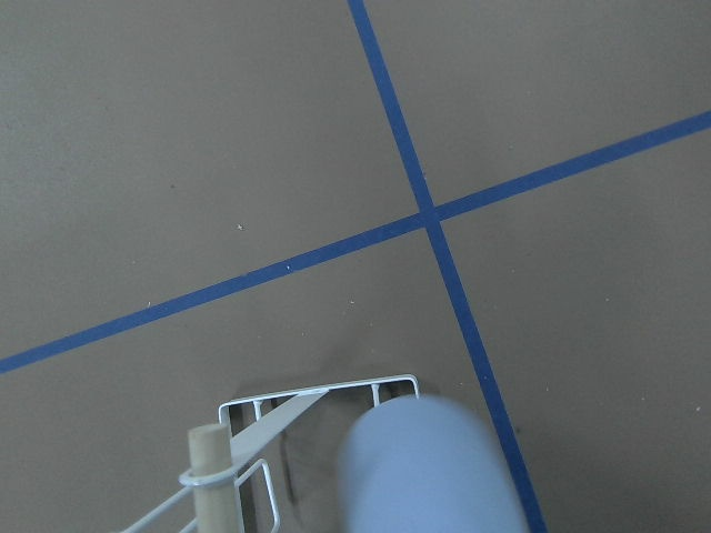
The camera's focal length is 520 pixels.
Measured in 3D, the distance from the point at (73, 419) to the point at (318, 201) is 237 millimetres.
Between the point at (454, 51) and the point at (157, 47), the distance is 215 millimetres.
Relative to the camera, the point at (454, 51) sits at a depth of 341 millimetres.
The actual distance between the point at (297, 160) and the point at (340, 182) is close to 35 millimetres.
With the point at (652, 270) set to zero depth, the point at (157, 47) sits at 63 millimetres.
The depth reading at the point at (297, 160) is 355 millimetres.
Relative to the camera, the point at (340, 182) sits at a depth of 349 millimetres.
